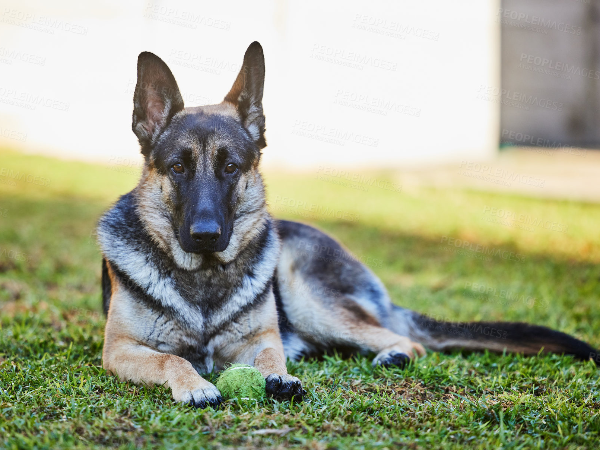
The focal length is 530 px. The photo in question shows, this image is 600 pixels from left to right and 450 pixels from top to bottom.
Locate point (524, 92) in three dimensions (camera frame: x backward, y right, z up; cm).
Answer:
(-1584, 676, 398)

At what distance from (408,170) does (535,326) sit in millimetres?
10291

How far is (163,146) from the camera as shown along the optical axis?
363cm

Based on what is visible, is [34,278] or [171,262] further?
[34,278]

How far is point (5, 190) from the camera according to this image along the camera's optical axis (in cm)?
1121

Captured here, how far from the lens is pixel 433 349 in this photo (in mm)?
4408

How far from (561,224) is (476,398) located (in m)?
6.16

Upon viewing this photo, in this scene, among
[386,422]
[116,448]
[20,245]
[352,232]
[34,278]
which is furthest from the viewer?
[352,232]

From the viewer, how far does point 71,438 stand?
2.54 m

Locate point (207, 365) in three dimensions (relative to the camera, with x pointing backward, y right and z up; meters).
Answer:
(-3.64, -0.63, -0.96)

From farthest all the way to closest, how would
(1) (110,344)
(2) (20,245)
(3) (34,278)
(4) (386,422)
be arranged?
(2) (20,245), (3) (34,278), (1) (110,344), (4) (386,422)

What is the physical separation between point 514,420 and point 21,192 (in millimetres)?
11057

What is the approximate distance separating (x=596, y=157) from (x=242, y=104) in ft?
41.8

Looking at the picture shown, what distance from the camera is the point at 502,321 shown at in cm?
437

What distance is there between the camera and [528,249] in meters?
7.95

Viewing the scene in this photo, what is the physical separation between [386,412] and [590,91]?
636 inches

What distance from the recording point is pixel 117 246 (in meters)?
3.72

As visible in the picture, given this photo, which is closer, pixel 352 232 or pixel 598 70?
pixel 352 232

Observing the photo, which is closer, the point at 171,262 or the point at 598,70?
the point at 171,262

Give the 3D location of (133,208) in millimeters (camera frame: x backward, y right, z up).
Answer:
(-3817, -1200, 120)

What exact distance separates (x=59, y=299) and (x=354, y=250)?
434 centimetres

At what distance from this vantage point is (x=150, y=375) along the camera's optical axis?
10.5ft

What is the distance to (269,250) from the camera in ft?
13.1
